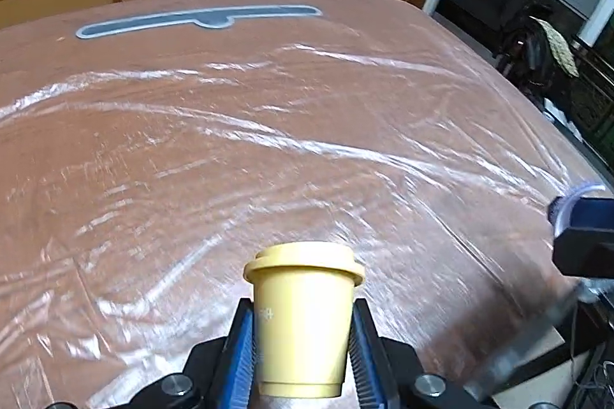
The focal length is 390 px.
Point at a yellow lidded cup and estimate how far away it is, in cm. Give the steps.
Pixel: (302, 333)
Endpoints: (304, 241), (304, 398)
Span in pixels = 398 - 241 = 157 px
Actual span ≈ 4.1 cm
Distance = focal length × actual span / span in pixels = 390 × 4.1 / 157 = 10.2 cm
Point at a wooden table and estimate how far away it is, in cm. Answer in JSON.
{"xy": [178, 186], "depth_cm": 21.7}
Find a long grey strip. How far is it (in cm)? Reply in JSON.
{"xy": [203, 21], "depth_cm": 34.4}
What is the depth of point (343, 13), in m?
0.433
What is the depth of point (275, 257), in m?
0.104
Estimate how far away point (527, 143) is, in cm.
35.3
